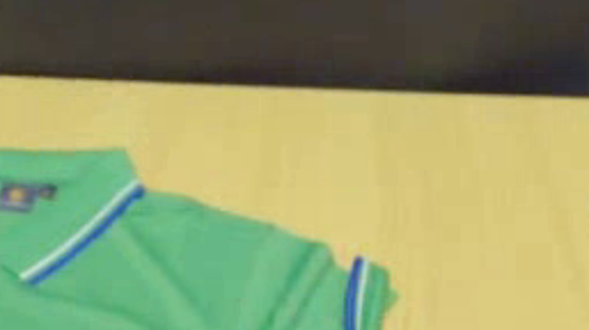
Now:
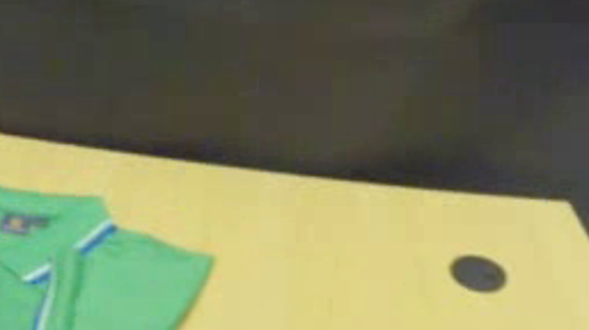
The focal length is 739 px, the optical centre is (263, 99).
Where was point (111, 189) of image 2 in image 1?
[140, 136]
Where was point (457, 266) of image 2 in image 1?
out of view
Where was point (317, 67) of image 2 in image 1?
out of view
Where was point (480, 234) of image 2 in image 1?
out of view
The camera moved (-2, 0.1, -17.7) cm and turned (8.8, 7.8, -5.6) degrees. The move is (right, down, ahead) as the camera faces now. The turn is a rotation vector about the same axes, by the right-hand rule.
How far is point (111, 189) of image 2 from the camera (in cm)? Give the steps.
In image 1: (140, 136)
Lens distortion: too large to triangulate
Estimated depth ≈ 69.5 cm
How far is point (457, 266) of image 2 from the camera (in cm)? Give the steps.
In image 1: out of view, so can't triangulate
Estimated depth ≈ 63.4 cm
